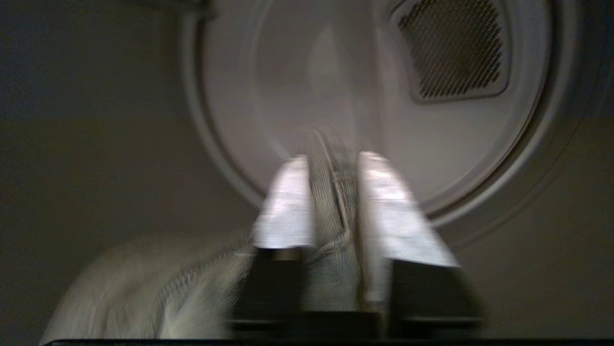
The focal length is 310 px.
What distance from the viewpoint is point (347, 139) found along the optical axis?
0.61 m

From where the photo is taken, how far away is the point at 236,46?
0.56 m

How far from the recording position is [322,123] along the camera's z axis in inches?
24.10

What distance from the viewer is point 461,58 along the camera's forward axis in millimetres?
519

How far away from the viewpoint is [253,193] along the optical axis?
0.64 metres
